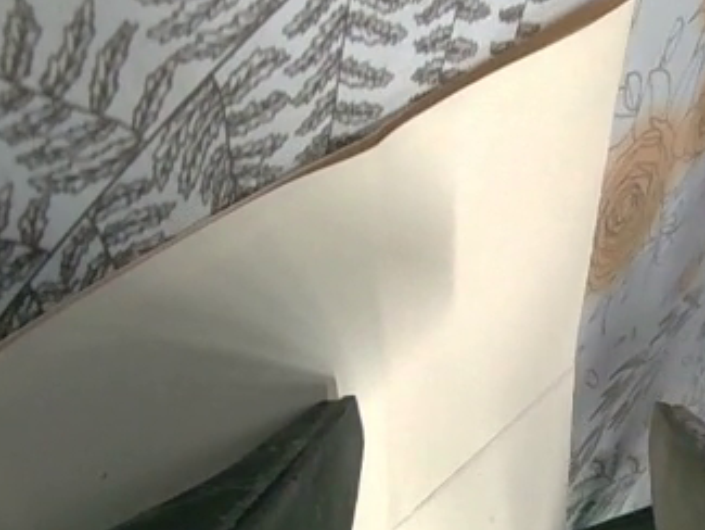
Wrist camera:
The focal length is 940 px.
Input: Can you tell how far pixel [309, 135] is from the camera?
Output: The depth is 11.9 cm.
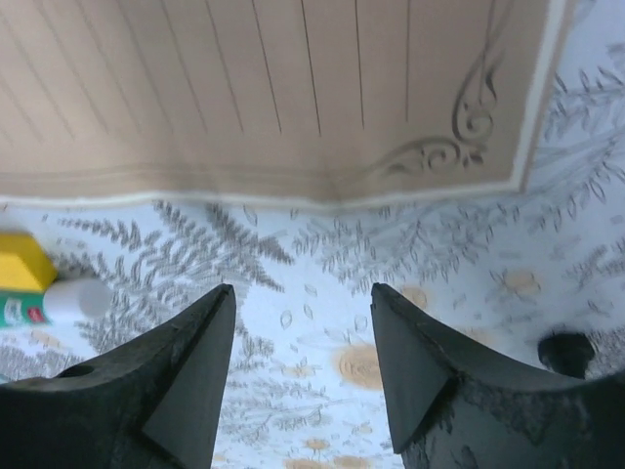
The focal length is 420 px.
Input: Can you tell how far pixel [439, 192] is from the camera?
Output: The depth is 13.8 cm.
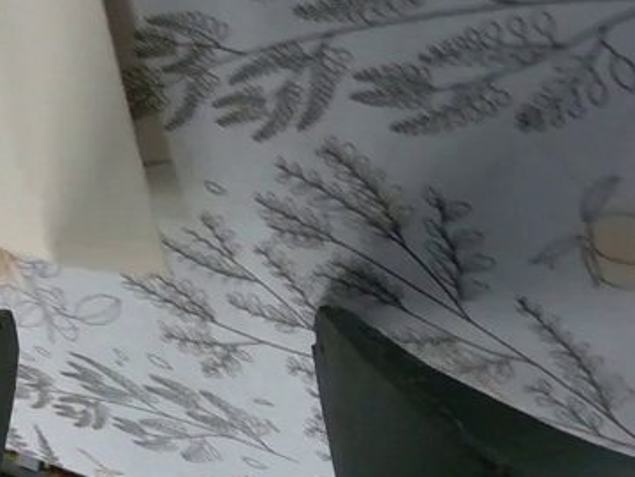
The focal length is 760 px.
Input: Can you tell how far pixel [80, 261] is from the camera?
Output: The depth is 17.6 cm.
